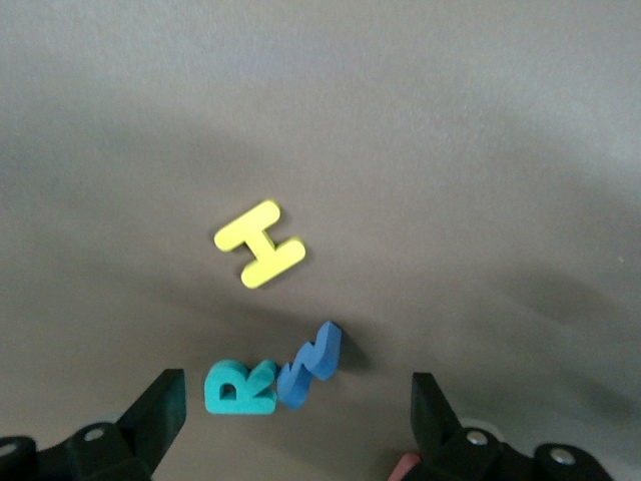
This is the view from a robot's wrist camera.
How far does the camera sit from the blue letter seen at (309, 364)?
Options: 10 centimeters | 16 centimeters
16 centimeters
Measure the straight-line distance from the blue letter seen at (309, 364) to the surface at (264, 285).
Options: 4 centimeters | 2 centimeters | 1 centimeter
4 centimeters
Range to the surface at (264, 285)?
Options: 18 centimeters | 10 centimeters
18 centimeters
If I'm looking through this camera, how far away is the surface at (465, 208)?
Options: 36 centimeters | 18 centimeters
18 centimeters
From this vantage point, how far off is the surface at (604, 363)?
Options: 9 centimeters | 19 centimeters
19 centimeters
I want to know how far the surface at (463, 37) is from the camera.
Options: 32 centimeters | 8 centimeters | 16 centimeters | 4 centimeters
16 centimeters
